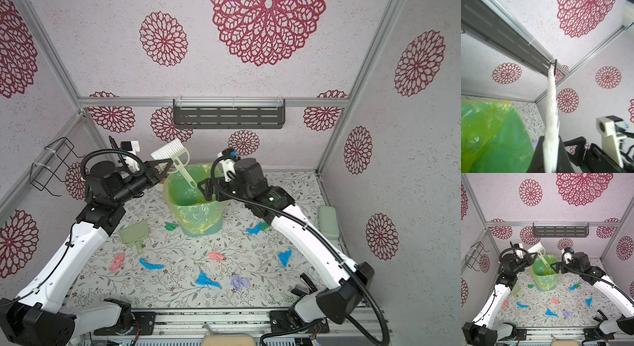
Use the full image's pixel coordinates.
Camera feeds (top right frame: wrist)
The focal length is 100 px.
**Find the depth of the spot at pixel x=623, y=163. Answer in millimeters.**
207

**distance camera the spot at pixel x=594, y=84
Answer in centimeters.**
72.5

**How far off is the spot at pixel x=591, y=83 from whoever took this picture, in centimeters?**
73.8

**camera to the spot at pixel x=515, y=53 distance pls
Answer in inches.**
14.9

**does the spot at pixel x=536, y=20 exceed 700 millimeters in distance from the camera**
no

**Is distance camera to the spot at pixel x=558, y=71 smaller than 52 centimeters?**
no

